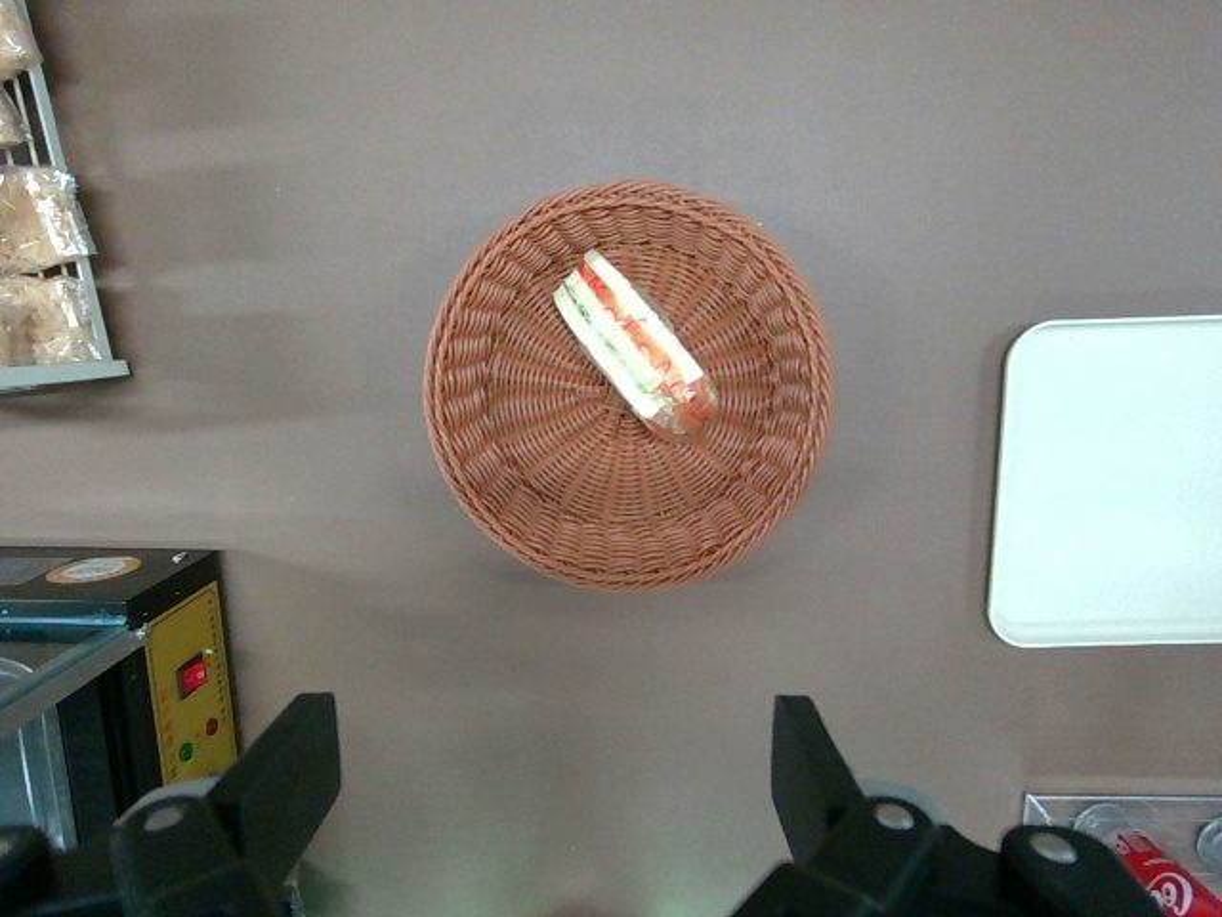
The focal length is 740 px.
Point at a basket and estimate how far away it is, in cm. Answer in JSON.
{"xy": [516, 478], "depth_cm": 58.5}
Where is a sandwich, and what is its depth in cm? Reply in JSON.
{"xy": [636, 348], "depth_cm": 47.2}
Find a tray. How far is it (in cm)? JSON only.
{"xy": [1117, 478], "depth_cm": 58.3}
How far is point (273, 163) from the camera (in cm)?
55.9
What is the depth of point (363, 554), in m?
0.620
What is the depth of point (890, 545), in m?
0.603
